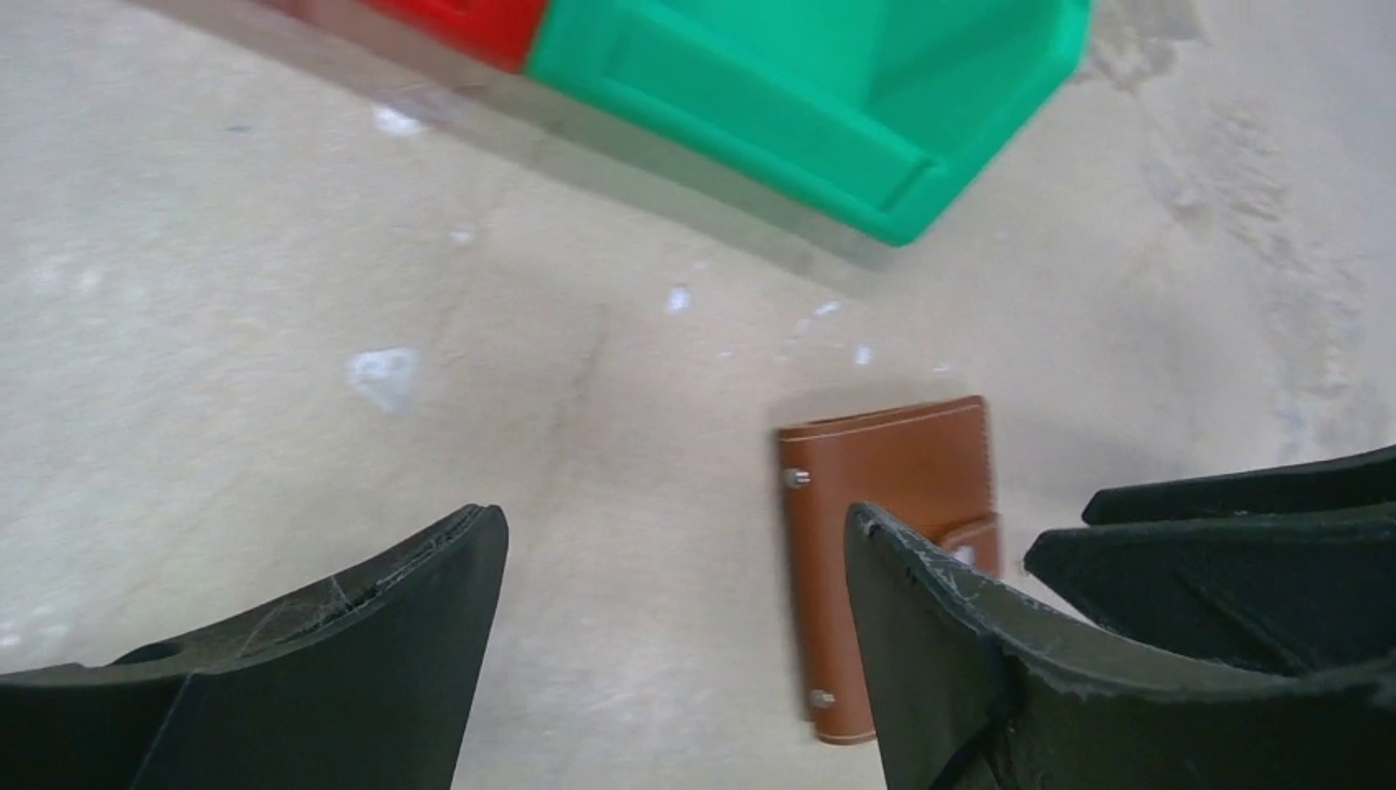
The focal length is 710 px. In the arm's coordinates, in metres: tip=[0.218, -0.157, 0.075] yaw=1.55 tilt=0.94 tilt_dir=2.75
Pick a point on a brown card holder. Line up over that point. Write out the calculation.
Brown card holder: at (899, 460)
Spot straight below the gripper: (583, 492)
Error right in the image ≈ 0.101 m
Error up in the image ≈ 0.008 m
Image right, in the arm's axes = (cos(yaw), sin(yaw)) = (cos(1.55), sin(1.55)) = (0.021, 1.000)
Image up, in the arm's axes = (-sin(yaw), cos(yaw)) = (-1.000, 0.021)
Move = error right × image right + error up × image up = 0.101 × (0.021, 1.000) + 0.008 × (-1.000, 0.021) = (-0.006, 0.101) m
New position = tip + move = (0.218, -0.157) + (-0.006, 0.101) = (0.212, -0.056) m
Length of the move = √((-0.006)² + 0.101²) = 0.101 m
Already lined up (within 0.02 m)? 0.101 ≥ 0.02, so no
